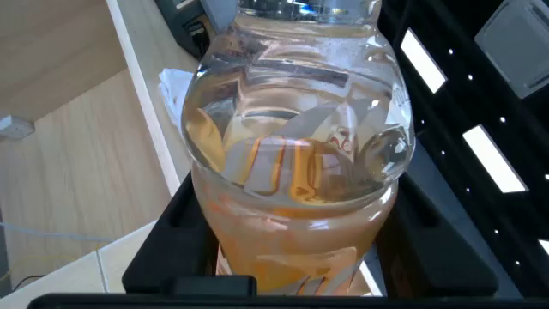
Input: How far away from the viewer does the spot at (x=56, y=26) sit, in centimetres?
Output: 81.9 centimetres
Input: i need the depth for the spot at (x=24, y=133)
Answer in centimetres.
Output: 104.1 centimetres
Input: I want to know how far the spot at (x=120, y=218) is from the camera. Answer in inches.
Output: 35.5 inches
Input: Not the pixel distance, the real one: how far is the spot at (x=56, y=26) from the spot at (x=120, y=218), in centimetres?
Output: 60.1 centimetres
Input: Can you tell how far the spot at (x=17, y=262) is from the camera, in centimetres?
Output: 94.2 centimetres
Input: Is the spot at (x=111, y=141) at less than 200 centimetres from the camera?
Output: yes
